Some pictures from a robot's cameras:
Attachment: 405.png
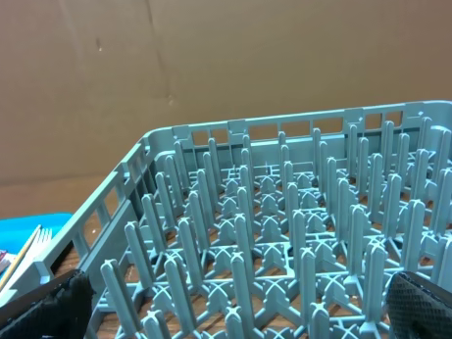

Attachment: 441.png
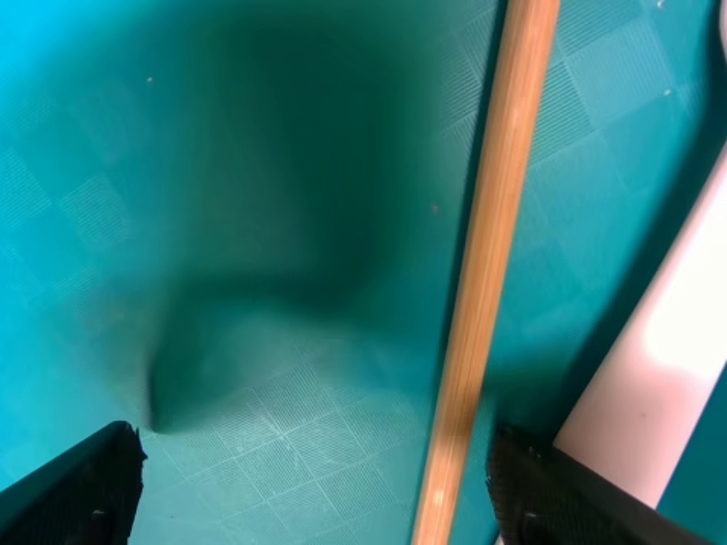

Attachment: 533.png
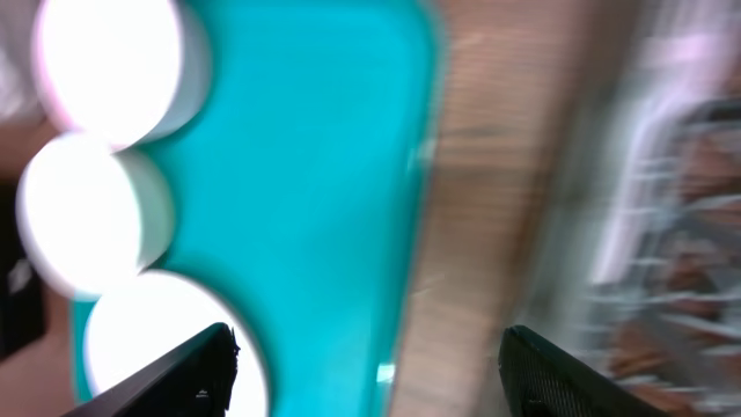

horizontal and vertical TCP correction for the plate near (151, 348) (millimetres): left 199 and down 187
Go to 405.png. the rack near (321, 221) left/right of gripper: right
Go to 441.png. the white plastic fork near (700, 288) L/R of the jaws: right
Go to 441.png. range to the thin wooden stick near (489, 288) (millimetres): 84
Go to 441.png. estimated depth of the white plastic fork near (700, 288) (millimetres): 80
